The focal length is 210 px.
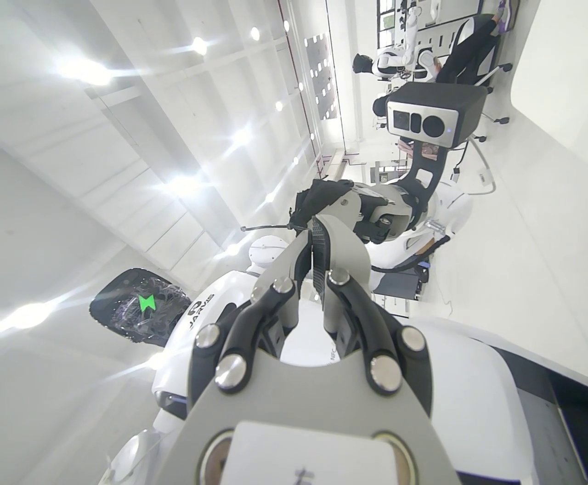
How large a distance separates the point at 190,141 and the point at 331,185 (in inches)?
136.90

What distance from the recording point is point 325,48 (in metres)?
5.14

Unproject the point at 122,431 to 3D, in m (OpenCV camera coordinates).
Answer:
(-2.435, 2.634, 2.618)

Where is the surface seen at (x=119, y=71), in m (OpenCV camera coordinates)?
(-2.061, -1.660, 2.187)

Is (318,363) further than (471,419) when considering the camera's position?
Yes

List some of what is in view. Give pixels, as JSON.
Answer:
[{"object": "black zip tie", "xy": [263, 227]}]

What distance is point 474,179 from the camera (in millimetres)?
2284

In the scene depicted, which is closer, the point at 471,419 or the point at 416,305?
the point at 471,419

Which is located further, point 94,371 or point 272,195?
point 272,195

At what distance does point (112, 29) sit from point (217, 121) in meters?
1.34

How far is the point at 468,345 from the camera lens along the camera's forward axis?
0.30m

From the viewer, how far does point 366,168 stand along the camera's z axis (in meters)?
6.60

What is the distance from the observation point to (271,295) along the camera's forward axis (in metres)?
0.08

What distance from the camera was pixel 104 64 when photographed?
82.05 inches

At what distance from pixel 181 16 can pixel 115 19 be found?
2.771 ft

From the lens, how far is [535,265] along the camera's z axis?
51.11 inches

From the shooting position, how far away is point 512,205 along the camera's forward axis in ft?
5.18

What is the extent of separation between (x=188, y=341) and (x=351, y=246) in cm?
42.7
